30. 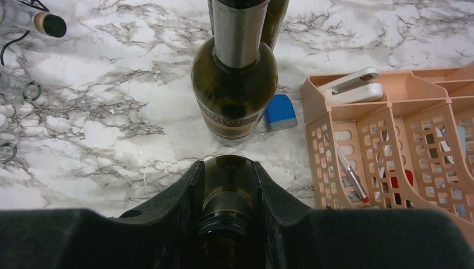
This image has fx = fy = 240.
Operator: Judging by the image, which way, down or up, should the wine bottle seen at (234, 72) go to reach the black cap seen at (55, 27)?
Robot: up
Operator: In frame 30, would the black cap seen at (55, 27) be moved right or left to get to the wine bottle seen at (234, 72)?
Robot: right
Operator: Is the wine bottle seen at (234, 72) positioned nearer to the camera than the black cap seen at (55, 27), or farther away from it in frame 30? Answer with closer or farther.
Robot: closer
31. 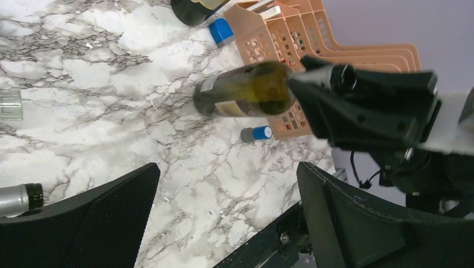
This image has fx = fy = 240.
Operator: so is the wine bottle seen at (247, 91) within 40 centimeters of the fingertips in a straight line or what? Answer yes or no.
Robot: yes
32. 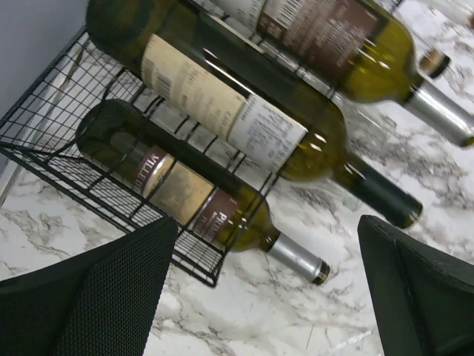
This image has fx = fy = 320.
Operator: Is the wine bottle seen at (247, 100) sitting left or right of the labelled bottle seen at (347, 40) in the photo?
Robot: left
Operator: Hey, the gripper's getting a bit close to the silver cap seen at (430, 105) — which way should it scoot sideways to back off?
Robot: left
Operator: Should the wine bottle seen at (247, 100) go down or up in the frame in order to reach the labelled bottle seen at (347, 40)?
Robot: up
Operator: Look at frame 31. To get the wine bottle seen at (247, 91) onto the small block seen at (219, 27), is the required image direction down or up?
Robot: up
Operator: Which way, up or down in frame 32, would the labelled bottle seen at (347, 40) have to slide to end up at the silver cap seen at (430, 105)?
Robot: down
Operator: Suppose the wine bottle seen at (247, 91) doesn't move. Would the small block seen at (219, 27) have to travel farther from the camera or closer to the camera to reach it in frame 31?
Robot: closer
